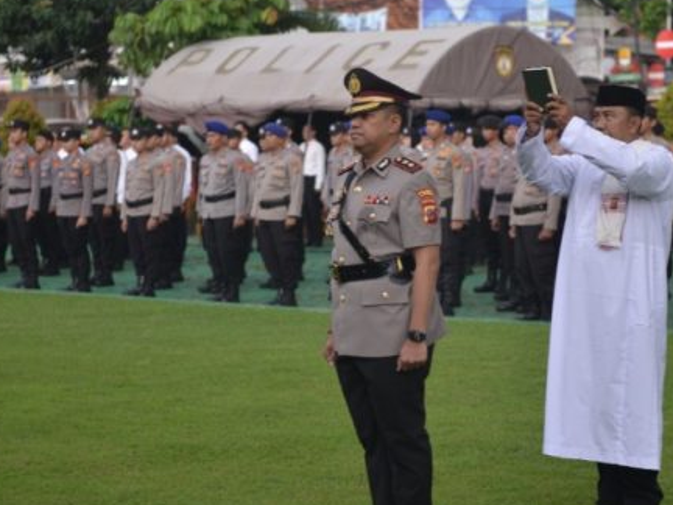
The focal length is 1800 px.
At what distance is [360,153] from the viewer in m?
6.81

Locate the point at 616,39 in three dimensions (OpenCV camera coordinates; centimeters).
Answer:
(775, -589, 4973)

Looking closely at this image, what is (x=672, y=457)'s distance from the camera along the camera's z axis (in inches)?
353

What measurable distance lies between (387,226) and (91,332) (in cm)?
903

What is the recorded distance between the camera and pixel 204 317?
54.7ft

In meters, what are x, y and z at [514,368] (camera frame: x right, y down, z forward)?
(1.27, 0.83, 12.79)

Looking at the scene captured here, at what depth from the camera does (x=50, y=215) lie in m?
22.8

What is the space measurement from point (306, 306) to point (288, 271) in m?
0.41

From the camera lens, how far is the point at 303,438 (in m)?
9.63

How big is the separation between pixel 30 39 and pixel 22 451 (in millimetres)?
26569

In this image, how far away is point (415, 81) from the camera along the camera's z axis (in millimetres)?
26507

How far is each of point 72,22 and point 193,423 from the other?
25.3m

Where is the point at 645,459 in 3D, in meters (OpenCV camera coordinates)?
(1.25, 0.83, 7.26)

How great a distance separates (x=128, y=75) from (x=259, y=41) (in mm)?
6630

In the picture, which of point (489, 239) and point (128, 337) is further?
point (489, 239)

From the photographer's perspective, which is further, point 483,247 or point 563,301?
point 483,247

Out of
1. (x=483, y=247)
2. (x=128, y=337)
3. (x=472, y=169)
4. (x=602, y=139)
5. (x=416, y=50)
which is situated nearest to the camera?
(x=602, y=139)

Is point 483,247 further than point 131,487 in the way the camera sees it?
Yes

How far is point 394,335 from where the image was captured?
21.6 feet

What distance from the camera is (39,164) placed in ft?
71.8

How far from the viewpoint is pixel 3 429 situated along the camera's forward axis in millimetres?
10015

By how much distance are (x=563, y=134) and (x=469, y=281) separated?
48.3 feet

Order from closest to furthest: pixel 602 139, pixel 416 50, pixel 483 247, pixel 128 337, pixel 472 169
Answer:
pixel 602 139
pixel 128 337
pixel 472 169
pixel 483 247
pixel 416 50
